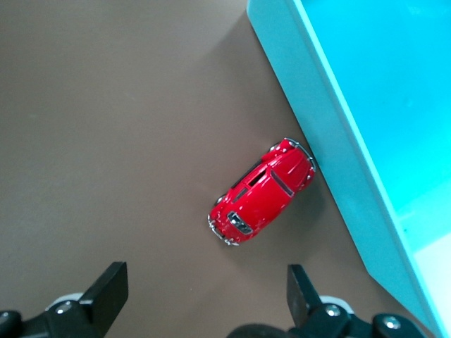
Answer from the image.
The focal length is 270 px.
**Question:** Suppose the blue box near column 331, row 140 gets bumped leftward in the photo. Does that move it toward the centre? Answer in JSON.
**Answer:** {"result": "yes"}

**Question:** Where should a highlight box go to cover the blue box near column 331, row 140, right or left? Answer in JSON.
**Answer:** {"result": "right"}

